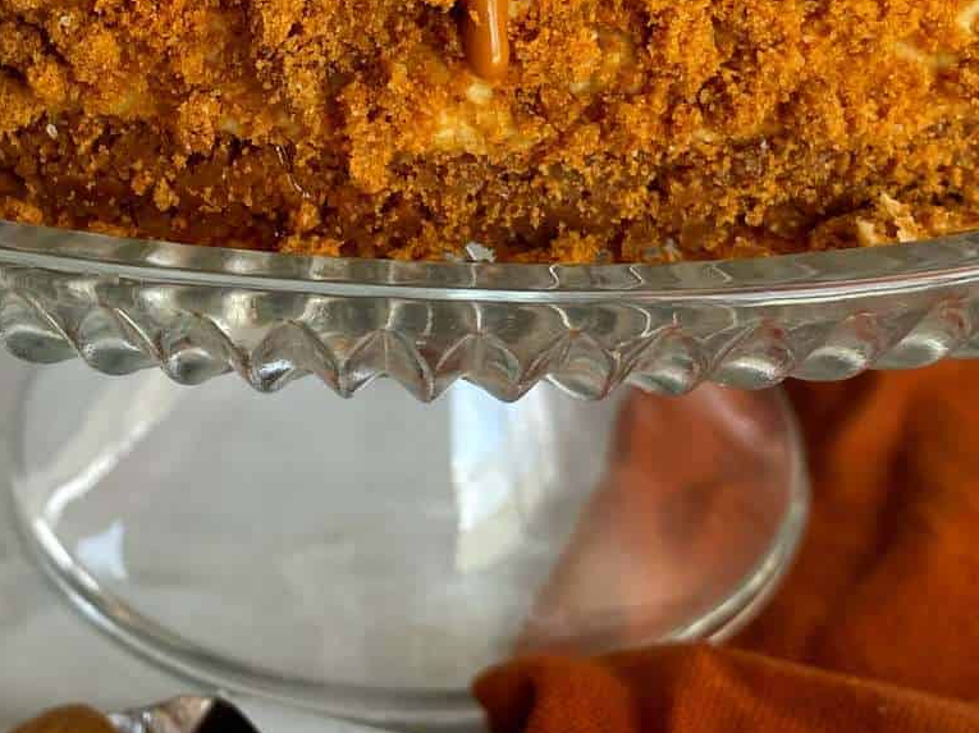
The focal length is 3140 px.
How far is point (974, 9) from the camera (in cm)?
33.5
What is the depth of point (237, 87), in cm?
33.4
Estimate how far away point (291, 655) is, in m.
0.410
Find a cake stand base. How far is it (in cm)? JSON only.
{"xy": [398, 530], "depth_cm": 42.8}
